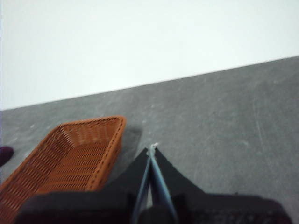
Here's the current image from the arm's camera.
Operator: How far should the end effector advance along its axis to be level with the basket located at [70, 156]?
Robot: roughly 313 millimeters
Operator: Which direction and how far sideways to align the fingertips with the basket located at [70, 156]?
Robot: left by 195 millimeters
